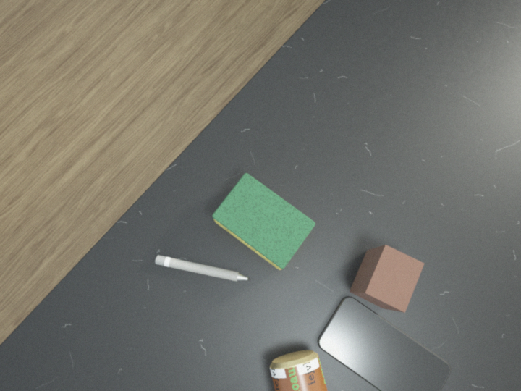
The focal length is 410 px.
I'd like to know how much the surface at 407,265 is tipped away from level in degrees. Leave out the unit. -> 0
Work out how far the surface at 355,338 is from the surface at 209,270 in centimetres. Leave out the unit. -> 18.2
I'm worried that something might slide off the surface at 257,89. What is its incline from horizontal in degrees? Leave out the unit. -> 0
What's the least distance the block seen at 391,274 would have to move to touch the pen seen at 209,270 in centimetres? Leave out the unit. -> 11.6
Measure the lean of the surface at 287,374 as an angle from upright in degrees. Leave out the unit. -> 65
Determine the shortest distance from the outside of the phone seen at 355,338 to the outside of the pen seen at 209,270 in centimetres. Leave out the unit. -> 10.0
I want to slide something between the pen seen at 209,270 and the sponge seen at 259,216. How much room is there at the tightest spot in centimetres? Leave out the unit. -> 2.8
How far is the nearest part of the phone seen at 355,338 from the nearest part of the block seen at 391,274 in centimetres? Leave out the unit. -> 0.4
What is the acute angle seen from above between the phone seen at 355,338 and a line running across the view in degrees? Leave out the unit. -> 34
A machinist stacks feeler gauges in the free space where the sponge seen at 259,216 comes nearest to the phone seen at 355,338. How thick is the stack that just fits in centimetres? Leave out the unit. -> 7.6
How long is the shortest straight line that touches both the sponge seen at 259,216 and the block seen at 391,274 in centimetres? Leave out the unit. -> 7.2
